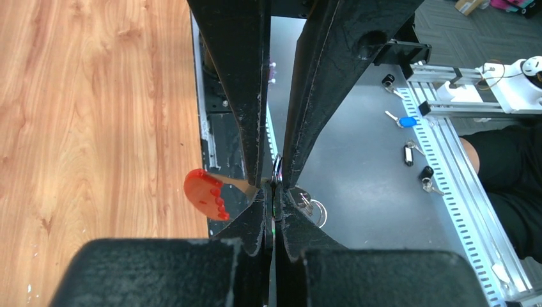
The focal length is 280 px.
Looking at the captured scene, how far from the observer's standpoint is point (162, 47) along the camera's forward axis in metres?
0.524

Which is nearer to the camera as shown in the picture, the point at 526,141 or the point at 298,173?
the point at 298,173

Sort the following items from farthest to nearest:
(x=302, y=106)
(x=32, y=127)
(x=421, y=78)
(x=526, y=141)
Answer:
(x=526, y=141)
(x=421, y=78)
(x=32, y=127)
(x=302, y=106)

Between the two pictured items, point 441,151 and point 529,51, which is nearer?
point 441,151

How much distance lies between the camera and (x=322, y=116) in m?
0.100

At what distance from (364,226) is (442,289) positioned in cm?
48.3

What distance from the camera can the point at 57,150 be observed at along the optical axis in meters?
0.395

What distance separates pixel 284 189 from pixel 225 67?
6.9 centimetres

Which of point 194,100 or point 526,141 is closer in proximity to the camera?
point 194,100

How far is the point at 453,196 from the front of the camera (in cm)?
57.0

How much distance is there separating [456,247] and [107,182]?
615 millimetres

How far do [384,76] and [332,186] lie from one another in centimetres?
34.4

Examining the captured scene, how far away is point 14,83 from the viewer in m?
0.417

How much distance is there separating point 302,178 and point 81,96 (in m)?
0.386

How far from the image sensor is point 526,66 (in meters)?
0.688

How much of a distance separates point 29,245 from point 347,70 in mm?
438

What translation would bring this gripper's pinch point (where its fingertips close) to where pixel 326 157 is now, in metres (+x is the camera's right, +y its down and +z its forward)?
(0.097, -0.016, 0.372)

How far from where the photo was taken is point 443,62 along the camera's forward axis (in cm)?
230.0

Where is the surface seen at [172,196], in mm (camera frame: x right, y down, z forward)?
(-156, 61, 414)

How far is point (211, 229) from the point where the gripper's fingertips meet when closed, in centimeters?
29.2

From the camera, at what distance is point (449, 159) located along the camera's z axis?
0.614 metres

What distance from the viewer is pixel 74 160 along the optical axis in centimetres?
39.6

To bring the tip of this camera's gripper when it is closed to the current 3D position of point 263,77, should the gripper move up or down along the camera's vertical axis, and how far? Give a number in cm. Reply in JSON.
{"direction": "up", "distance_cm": 4.2}

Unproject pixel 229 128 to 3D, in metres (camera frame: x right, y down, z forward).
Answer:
(-0.083, -0.048, 0.490)

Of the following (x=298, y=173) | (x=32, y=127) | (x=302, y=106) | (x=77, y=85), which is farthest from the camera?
(x=77, y=85)

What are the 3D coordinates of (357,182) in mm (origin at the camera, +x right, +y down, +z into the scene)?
(152, 49, 516)

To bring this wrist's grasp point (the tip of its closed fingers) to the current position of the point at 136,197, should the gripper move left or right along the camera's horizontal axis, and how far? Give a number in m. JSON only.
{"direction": "left", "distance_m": 0.201}
